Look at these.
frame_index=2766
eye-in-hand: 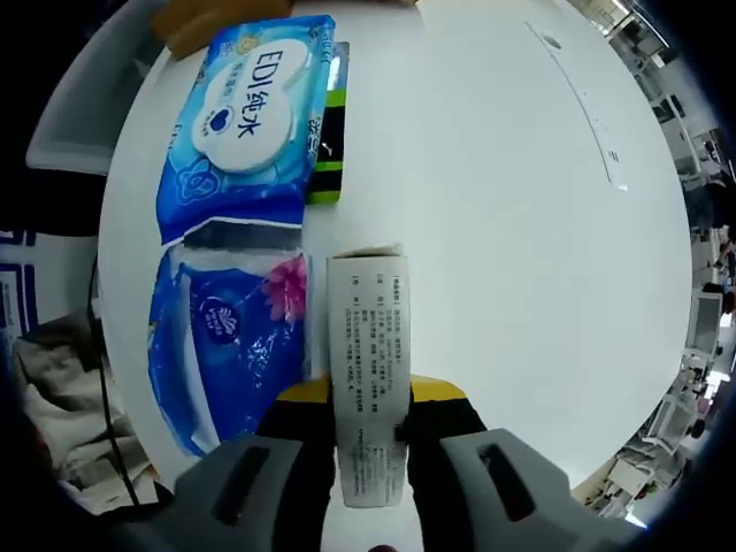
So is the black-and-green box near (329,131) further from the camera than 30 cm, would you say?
no
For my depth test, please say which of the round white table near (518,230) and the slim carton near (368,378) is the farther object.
the round white table
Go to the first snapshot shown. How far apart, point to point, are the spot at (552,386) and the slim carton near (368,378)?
18 cm
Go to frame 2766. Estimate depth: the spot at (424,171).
14 cm
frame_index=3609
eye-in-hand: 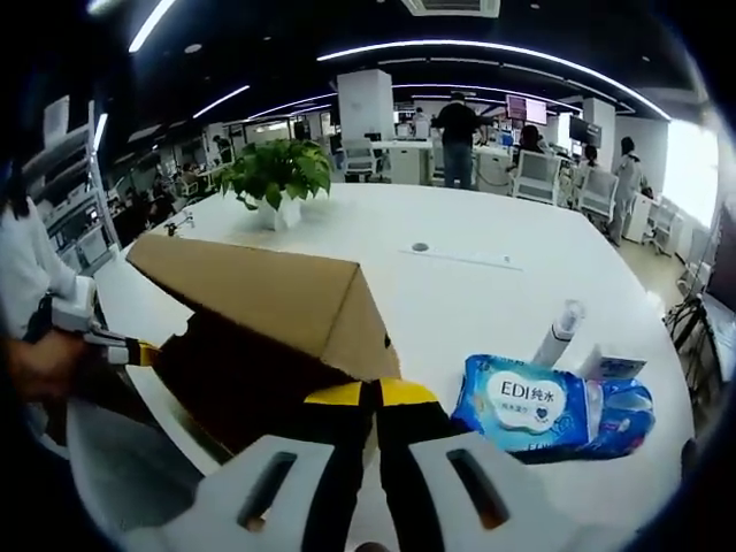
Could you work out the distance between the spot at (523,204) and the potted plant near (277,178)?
92 cm
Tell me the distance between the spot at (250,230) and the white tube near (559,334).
88 cm
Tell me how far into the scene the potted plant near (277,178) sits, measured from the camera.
62 cm
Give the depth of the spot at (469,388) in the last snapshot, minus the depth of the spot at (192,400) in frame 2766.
15 cm
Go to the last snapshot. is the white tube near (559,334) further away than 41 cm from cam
no
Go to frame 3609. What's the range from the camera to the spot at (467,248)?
55 cm
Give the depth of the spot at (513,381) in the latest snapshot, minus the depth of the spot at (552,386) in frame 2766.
8 cm
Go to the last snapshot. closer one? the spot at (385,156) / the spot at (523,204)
the spot at (523,204)
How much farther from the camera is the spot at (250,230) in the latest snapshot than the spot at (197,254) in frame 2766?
68 cm
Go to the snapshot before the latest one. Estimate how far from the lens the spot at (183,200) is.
10 cm
